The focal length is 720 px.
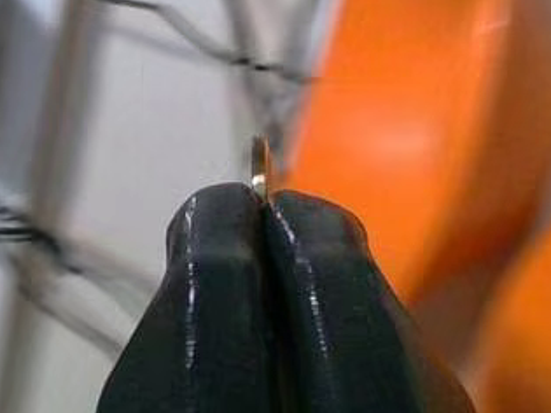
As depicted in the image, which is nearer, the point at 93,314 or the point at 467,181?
the point at 467,181

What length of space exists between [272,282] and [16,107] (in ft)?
1.43

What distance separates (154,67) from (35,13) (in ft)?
0.28

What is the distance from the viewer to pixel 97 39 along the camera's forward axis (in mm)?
471

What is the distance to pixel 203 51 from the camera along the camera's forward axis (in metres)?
0.47

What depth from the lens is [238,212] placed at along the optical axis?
90 mm

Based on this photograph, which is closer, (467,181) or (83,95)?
(467,181)

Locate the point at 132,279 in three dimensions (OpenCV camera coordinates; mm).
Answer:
(-109, 55, 535)

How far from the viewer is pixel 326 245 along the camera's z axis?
0.08m

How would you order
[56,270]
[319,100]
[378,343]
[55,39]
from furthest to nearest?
[56,270] → [55,39] → [319,100] → [378,343]

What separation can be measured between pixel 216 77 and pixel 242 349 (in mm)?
430

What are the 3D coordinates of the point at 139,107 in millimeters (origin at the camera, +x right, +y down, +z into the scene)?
(-95, -69, 485)

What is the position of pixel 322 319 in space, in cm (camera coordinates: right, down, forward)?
(0.4, 1.1, 7.0)

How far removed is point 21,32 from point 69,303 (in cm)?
21.1

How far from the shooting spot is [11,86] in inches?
18.33

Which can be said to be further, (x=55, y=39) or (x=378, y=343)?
(x=55, y=39)

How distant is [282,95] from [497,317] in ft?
0.97

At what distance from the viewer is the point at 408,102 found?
32.5cm

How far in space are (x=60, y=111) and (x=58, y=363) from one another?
0.21 meters

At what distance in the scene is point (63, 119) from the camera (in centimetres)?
49.1

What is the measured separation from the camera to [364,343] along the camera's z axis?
0.220 ft

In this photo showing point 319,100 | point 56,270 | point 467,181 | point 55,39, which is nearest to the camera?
point 467,181

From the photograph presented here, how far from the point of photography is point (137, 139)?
0.49 meters
